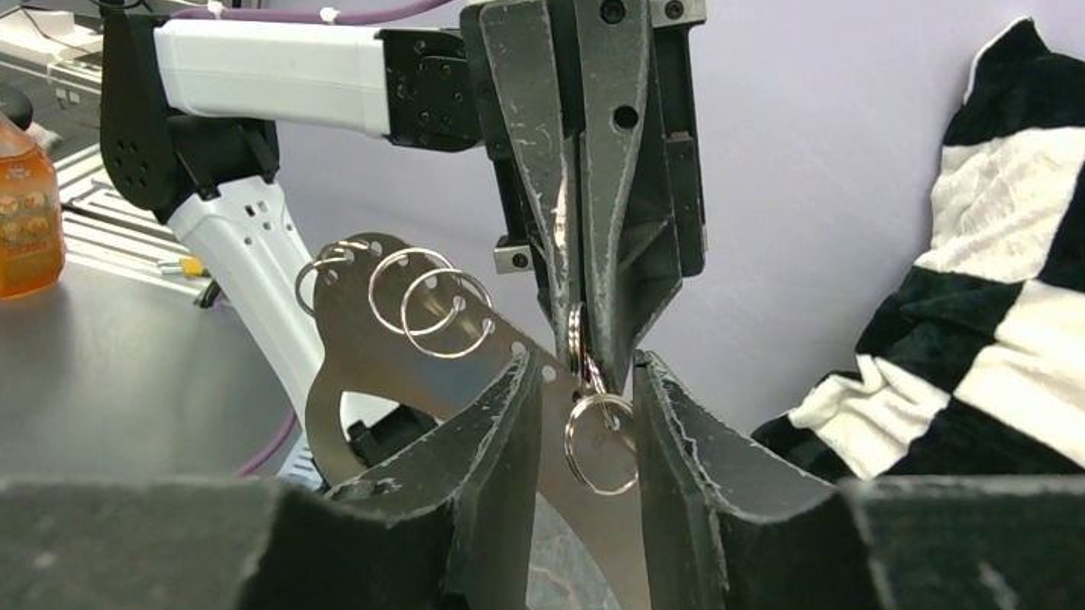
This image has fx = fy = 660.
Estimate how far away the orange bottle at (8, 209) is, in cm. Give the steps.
Actual span: about 17.0 cm
Endpoints: (8, 120), (8, 296)
Span in pixels = 296 - 120 = 176 px
Distance = focal length * actual span / span in pixels = 660 * 17.0 / 176 = 63.8 cm
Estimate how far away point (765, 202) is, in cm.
71.6
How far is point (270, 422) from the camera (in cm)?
61.8
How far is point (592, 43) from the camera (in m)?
0.194
